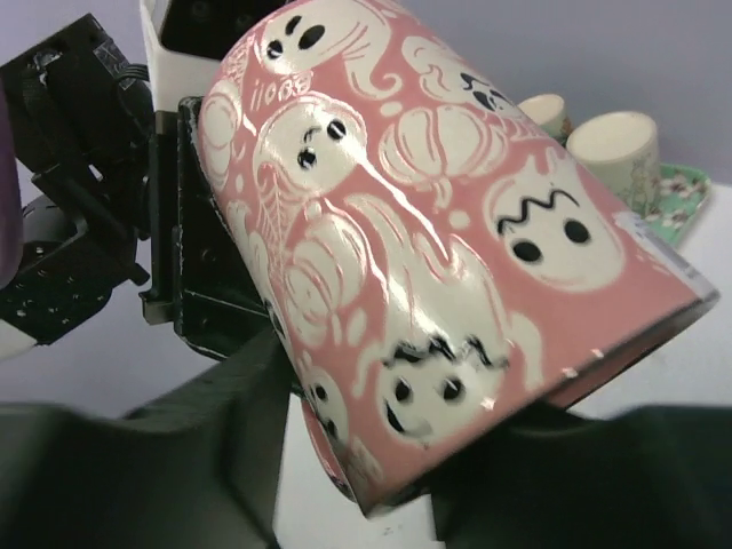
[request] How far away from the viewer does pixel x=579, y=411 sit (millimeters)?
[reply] 479
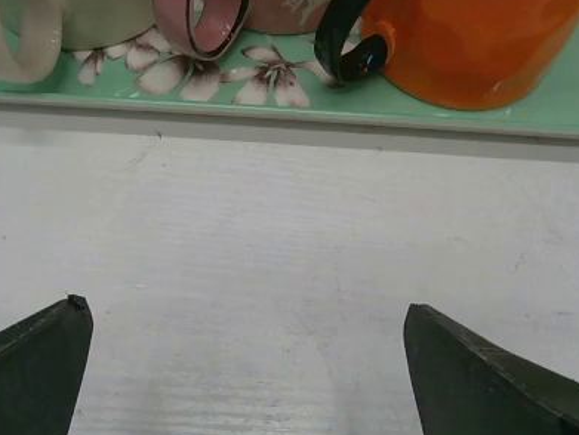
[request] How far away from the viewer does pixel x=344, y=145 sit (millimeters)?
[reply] 246
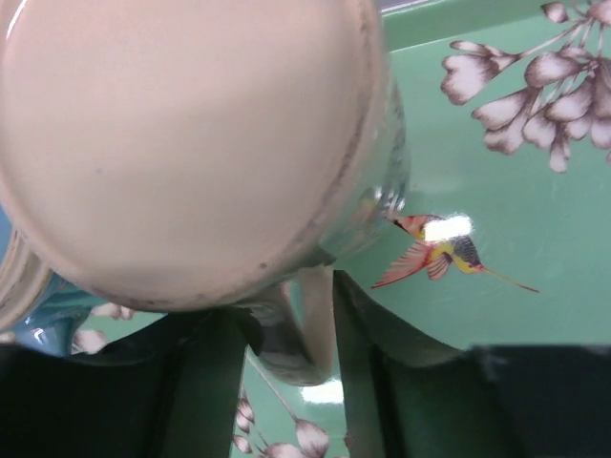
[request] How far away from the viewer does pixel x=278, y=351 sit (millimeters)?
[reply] 123
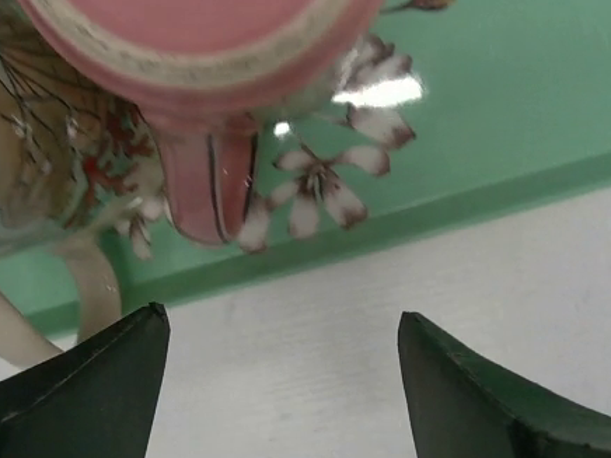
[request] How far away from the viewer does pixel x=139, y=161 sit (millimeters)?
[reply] 195
